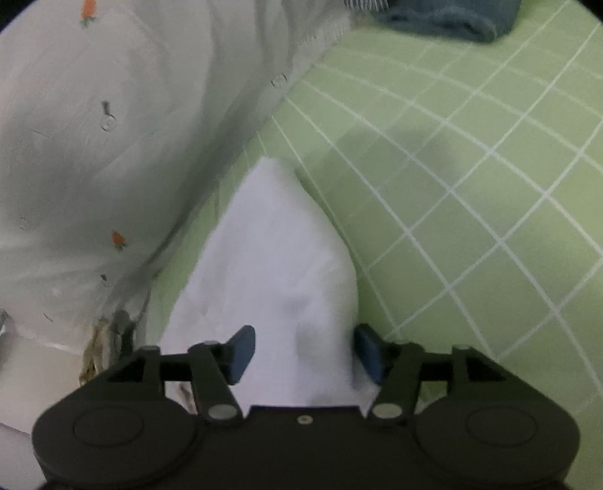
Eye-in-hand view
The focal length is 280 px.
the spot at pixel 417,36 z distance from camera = 20.0 cm.
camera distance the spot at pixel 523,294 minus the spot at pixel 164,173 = -36.6 cm.
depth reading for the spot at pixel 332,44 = 35.3 cm.
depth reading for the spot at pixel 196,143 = 44.6 cm.
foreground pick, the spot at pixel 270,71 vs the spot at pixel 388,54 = The spot at pixel 388,54.
